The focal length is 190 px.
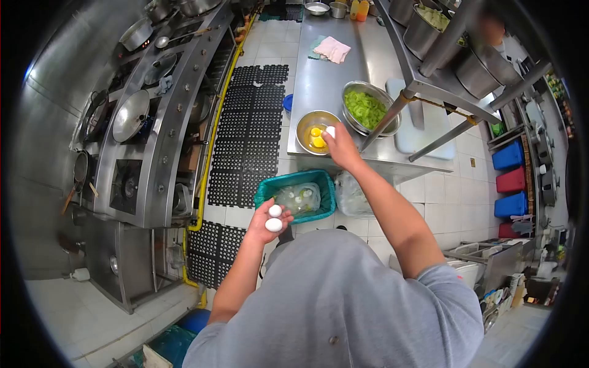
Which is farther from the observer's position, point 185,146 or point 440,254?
point 185,146

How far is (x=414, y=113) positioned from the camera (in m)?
0.675

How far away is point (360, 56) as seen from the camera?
778 millimetres

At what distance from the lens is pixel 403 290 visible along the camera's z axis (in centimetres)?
20.2

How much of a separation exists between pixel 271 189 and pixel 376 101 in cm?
79.4

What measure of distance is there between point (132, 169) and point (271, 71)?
1.543 m

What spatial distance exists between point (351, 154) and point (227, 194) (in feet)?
4.089

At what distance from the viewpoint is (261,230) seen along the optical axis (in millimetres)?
537

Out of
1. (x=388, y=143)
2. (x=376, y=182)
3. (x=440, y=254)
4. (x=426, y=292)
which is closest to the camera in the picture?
(x=426, y=292)

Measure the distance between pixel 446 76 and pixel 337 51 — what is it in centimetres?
68.6

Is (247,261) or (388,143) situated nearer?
(247,261)

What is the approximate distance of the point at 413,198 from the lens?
1.444 m

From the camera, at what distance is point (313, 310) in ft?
0.698

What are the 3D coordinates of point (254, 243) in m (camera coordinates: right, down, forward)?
(-0.110, 0.181, 0.506)

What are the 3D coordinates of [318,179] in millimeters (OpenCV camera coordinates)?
(170, -4, 1258)

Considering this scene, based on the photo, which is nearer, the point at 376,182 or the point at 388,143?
the point at 376,182

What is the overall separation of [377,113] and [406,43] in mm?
412

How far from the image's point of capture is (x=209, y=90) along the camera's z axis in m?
1.388

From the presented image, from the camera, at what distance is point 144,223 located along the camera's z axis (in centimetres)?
70.7

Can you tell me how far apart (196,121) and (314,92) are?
113.6 cm

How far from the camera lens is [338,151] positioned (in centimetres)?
49.4

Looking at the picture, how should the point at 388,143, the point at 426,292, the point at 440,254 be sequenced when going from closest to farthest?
the point at 426,292
the point at 440,254
the point at 388,143

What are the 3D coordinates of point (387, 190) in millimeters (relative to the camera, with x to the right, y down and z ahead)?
(221, 25, 405)
